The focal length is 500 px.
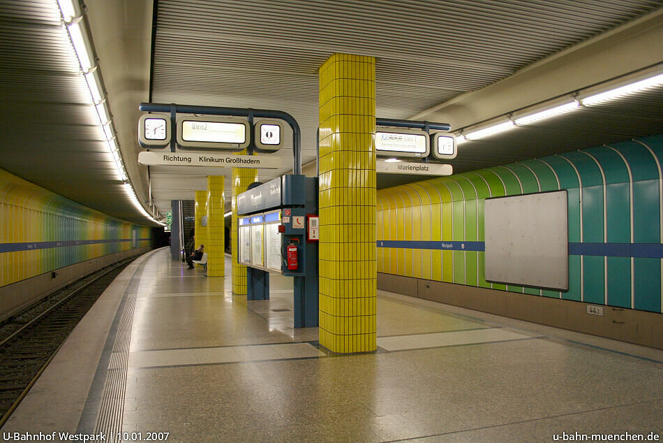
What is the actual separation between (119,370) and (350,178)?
3.53 m

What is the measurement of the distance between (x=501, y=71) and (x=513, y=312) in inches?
219

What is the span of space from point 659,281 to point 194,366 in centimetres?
676

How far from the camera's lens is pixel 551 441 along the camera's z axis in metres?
3.69

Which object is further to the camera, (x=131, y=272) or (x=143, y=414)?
(x=131, y=272)

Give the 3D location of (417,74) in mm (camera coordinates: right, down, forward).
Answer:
(1161, -1980, 6719)

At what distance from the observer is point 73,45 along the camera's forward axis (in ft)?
13.7

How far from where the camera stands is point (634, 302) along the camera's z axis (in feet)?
25.7

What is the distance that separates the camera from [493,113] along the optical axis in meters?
7.17

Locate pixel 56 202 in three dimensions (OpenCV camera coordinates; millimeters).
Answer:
(-10690, -745, 19359)

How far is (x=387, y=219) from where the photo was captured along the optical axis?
1609cm

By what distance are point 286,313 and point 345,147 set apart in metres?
4.62

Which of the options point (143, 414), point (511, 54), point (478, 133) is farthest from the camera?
point (478, 133)

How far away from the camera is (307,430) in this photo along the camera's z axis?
12.8 ft

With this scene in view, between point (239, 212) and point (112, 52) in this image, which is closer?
point (112, 52)

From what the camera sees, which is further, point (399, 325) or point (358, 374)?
point (399, 325)

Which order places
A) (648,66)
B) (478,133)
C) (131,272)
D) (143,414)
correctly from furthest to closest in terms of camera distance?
1. (131,272)
2. (478,133)
3. (648,66)
4. (143,414)

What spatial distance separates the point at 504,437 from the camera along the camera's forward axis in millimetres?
3748

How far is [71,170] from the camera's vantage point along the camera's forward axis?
40.2ft

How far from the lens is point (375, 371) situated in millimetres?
5574

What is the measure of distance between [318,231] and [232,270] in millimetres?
6055

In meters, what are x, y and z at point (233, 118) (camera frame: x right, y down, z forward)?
(-1.39, -1.45, 7.04)

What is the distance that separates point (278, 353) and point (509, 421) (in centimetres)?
321
